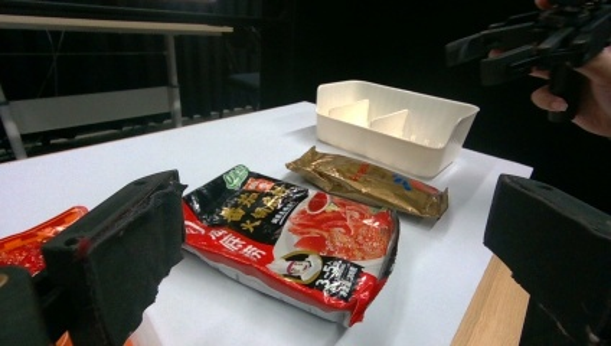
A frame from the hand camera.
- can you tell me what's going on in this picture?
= a gripper's black jaws are over a white table with some food packets and an open plastic bin, while a hand holds another black device at the upper right.
- Is the distance from the camera to the point at (206, 124) greater than the distance to the red packet at (288, 232)? Yes or no?
= Yes.
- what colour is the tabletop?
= the tabletop is white.
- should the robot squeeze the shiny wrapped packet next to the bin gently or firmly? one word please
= gently
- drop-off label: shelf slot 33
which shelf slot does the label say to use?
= slot 33
- Identify whichever of the point at (130, 92) and the point at (434, 209) lies farther from the camera.
= point at (130, 92)
